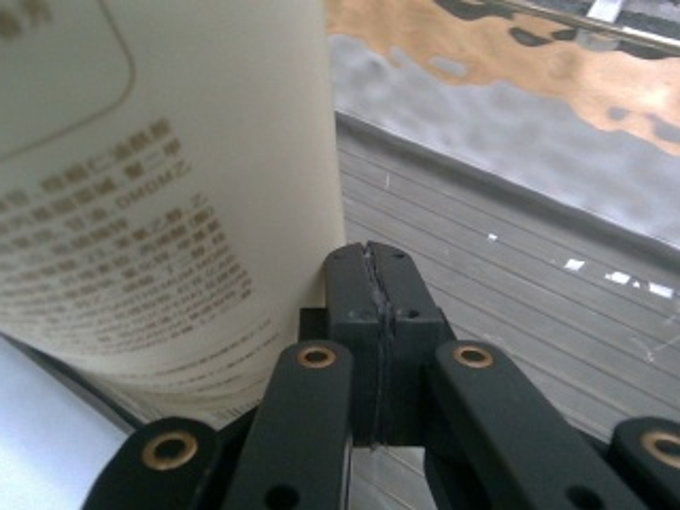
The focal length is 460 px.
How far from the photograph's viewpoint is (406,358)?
81mm

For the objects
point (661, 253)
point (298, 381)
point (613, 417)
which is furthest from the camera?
point (661, 253)

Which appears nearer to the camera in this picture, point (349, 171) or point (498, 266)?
point (498, 266)

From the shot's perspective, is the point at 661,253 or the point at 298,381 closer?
the point at 298,381

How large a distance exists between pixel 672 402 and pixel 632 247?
58 mm

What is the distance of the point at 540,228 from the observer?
0.615 feet

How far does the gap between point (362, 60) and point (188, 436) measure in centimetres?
17.0

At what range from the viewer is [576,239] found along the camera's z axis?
18.4cm

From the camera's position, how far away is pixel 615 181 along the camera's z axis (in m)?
0.17

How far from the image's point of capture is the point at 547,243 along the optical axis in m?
0.18

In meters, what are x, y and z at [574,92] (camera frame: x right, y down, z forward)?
(0.077, -0.053, 0.153)

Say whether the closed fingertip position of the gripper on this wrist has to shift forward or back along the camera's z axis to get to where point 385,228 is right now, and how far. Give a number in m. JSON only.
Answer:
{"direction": "forward", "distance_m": 0.078}

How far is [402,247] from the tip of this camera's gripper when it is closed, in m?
0.08

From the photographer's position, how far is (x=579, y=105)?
6.13 inches

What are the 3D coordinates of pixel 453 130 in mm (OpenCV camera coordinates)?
(47, -52, 194)

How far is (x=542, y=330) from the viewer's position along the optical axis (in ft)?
0.55

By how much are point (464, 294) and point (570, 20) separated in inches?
3.73

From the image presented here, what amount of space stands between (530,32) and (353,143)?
88 millimetres

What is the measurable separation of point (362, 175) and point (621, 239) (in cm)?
10.6

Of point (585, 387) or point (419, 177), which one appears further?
point (419, 177)

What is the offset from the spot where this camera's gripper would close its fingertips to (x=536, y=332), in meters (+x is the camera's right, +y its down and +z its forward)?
(0.066, 0.019, 0.055)

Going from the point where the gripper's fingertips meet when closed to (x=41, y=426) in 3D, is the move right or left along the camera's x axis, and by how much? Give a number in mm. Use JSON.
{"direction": "left", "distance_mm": 112}

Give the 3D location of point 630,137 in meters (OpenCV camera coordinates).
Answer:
(0.096, -0.039, 0.155)

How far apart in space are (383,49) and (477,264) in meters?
0.09

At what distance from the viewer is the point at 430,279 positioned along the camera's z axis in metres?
0.18

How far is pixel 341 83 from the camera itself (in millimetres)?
208

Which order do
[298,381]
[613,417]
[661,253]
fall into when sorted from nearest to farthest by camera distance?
[298,381]
[613,417]
[661,253]
